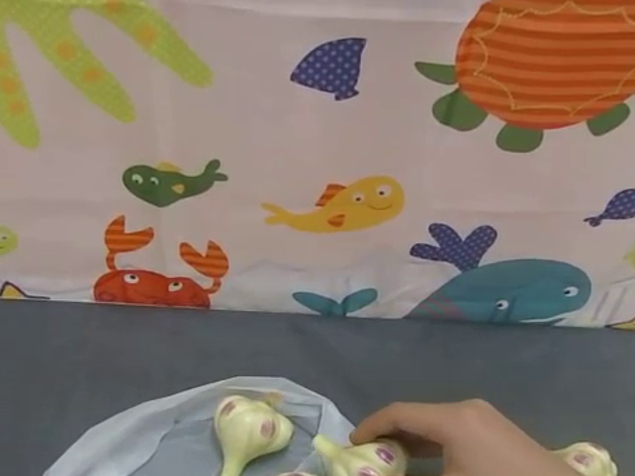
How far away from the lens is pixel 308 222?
0.548 metres

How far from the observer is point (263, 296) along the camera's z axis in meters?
0.614

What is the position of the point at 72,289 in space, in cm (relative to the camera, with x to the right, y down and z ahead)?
(-23.4, 5.5, 61.5)

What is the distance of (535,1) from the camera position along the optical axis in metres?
0.426

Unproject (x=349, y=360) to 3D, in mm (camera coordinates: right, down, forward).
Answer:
(30, 127, 591)

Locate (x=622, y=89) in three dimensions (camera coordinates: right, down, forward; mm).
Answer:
(212, -113, 474)

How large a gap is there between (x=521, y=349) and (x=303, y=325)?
0.709 ft

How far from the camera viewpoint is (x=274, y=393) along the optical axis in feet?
1.699

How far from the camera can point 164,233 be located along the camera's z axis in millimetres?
568

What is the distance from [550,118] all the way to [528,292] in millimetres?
209

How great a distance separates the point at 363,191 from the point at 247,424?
22.4 cm

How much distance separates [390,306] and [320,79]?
0.266 meters

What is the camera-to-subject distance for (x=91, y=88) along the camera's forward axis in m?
0.467

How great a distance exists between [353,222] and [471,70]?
0.160 m

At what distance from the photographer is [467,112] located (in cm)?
48.1

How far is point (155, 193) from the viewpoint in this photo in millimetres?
535

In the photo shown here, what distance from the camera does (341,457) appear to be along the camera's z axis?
0.438m

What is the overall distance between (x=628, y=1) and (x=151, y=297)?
458 millimetres
